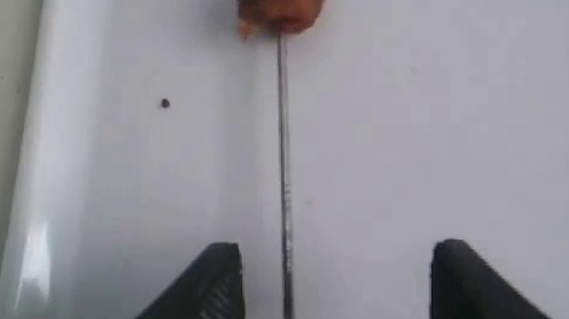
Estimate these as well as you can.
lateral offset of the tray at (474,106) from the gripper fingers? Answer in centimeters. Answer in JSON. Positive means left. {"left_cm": -3.9}
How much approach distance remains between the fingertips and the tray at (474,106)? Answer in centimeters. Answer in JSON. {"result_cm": 5.6}
